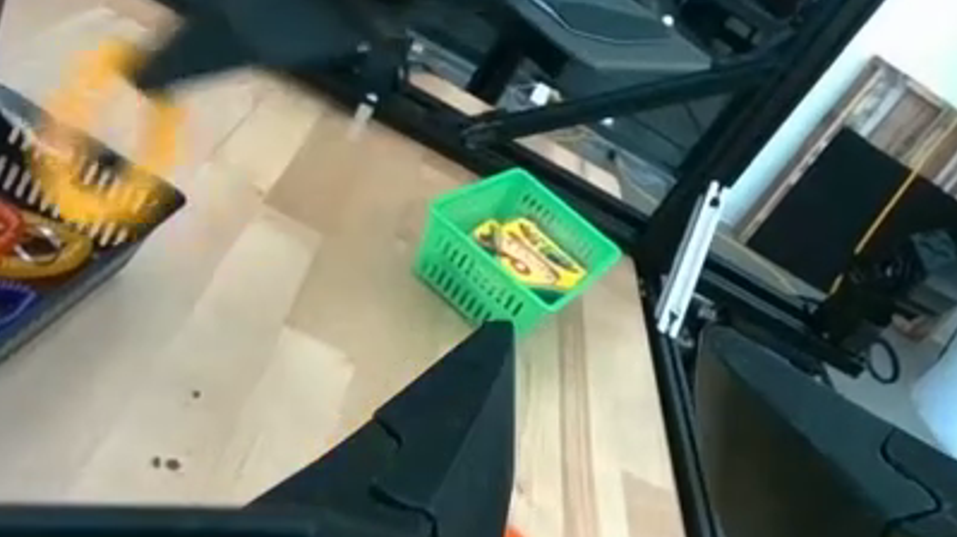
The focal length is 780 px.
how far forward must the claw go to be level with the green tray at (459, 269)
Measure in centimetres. around 39.8 cm
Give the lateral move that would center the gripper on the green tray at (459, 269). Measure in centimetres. 5.9 cm left
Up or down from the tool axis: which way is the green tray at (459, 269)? down
